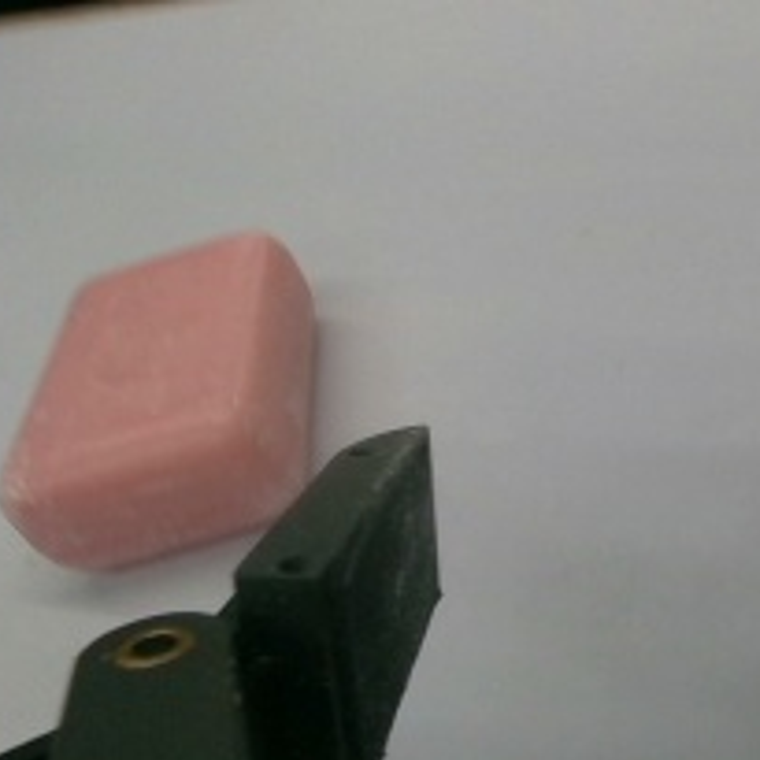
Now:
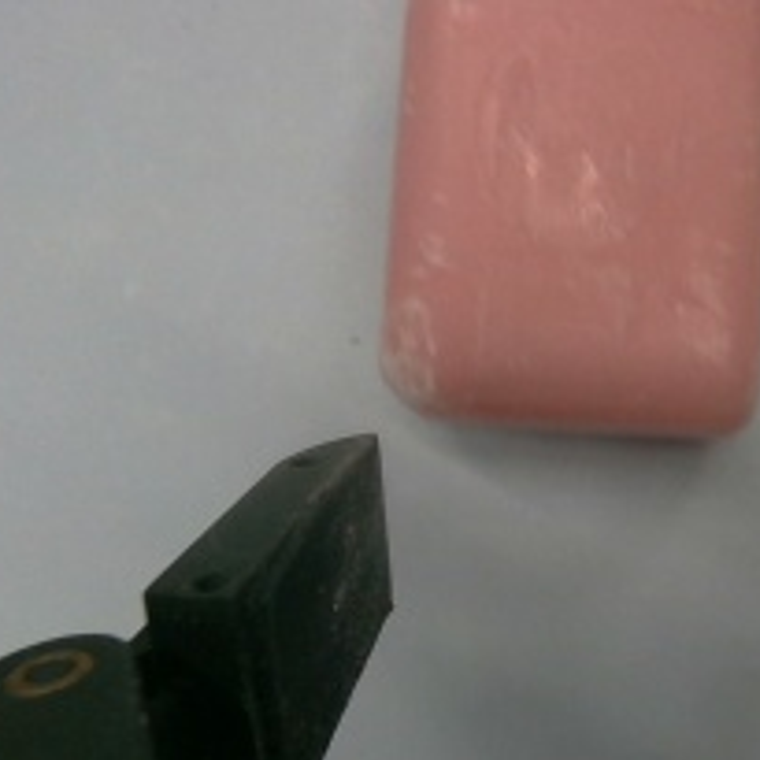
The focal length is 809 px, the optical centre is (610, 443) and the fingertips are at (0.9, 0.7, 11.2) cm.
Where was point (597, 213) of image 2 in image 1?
[150, 364]
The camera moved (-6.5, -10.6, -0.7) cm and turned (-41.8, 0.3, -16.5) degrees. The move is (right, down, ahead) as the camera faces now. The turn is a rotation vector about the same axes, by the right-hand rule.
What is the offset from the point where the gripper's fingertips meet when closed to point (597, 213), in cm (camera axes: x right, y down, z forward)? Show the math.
Same point in image 1: (150, 364)
Lens distortion: small
Without the rotation = (150, 364) rotated by (41.8, -0.3, 16.5) degrees = (58, -690)
Disparity in y = -690 - 213 = -903 px
Pixels from centre = -690 - 443 = -1133 px
Depth = (focal length * move down - pixels from centre * move ahead) / disparity = (809 * (-10.6) - (-1133) * (-0.7)) / (-903) = (-8575.4 - 793.1) / (-903) = -9368.5 / (-903) = 10.4 cm
Right of the camera = (x - centre x) * depth / focal length = (597 - 610) * 10.4 / 809 = -0.2 cm
Down from the camera = (y - centre y) * depth / focal length = (213 - 443) * 10.4 / 809 = -3.0 cm
Offset = (right, down, depth) - fingertips = (-0.2, -3.0, 10.4) - (0.9, 0.7, 11.2) = (-1.1, -3.7, -0.8) cm
Between the fingers? no
